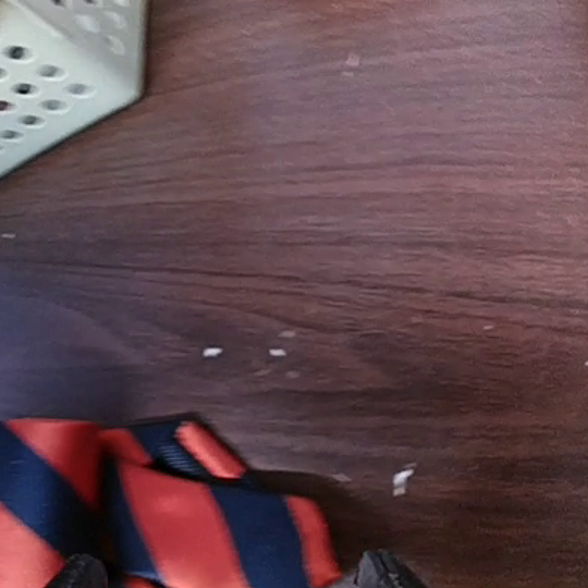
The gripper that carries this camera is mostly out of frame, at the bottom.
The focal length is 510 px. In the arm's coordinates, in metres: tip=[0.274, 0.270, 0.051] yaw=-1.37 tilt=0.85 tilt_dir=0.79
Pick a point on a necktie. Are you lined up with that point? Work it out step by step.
Necktie: at (3, 498)
Spot straight below the gripper: (291, 554)
Gap right in the image ≈ -0.069 m
Gap up in the image ≈ 0.012 m
Image right, in the arm's axes = (cos(yaw), sin(yaw)) = (cos(-1.37), sin(-1.37)) = (0.199, -0.980)
Image up, in the arm's axes = (-sin(yaw), cos(yaw)) = (0.980, 0.199)
Move = gap right × image right + gap up × image up = -0.069 × (0.199, -0.980) + 0.012 × (0.980, 0.199) = (-0.002, 0.070) m
Target = tip + move = (0.274, 0.270) + (-0.002, 0.070) = (0.272, 0.340) m
Distance to move = √((-0.002)² + 0.070²) = 0.070 m
Lined up (within 0.02 m)? 0.070 ≥ 0.02, so no
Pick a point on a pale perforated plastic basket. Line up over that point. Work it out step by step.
Pale perforated plastic basket: at (38, 56)
Spot straight below the gripper: (291, 554)
Gap right in the image ≈ -0.065 m
Gap up in the image ≈ 0.156 m
Image right, in the arm's axes = (cos(yaw), sin(yaw)) = (cos(-1.37), sin(-1.37)) = (0.199, -0.980)
Image up, in the arm's axes = (-sin(yaw), cos(yaw)) = (0.980, 0.199)
Move = gap right × image right + gap up × image up = -0.065 × (0.199, -0.980) + 0.156 × (0.980, 0.199) = (0.140, 0.095) m
Target = tip + move = (0.274, 0.270) + (0.140, 0.095) = (0.414, 0.365) m
Distance to move = √(0.140² + 0.095²) = 0.169 m
Lined up before moving (within 0.02 m)? 0.169 ≥ 0.02, so no
